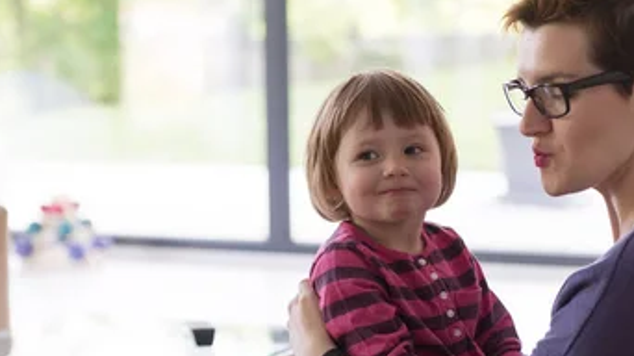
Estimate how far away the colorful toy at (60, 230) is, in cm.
703.5
